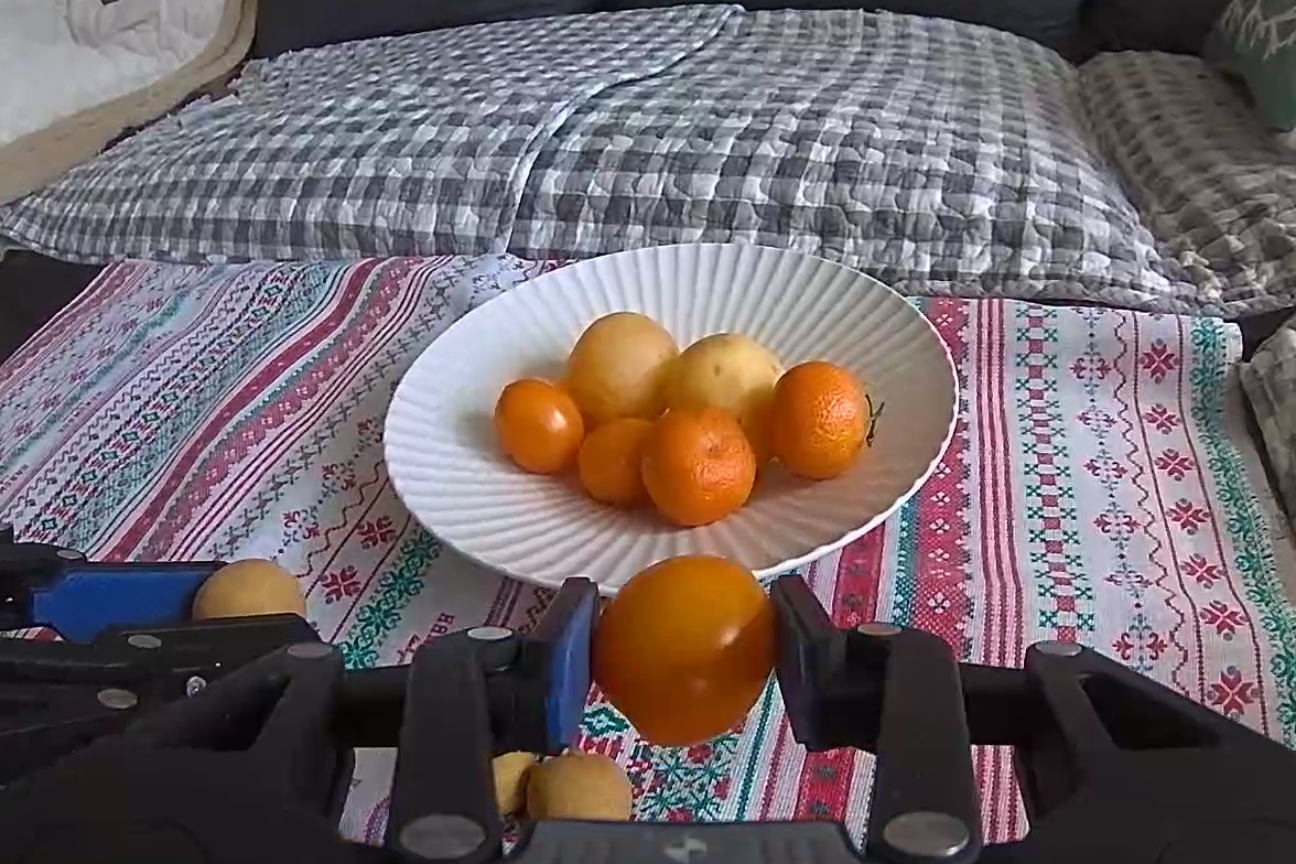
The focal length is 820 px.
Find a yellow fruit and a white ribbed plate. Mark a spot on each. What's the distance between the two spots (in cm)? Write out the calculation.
Yellow fruit: pixel (249, 592), depth ≈ 16.3 cm
White ribbed plate: pixel (800, 298), depth ≈ 35.5 cm
Gap in the image plane ≈ 17.3 cm
Depth gap = 35.5 − 16.3 = 19.2 cm
Distance = √(gap in the image plane² + depth gap²) = √(17.3² + 19.2²) = 25.8 cm
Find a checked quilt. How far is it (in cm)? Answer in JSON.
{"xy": [690, 132], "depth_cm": 47.2}
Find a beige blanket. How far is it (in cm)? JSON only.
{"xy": [29, 44], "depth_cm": 92.7}
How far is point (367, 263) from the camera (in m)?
0.475
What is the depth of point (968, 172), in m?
0.406
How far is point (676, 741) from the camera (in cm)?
12.7
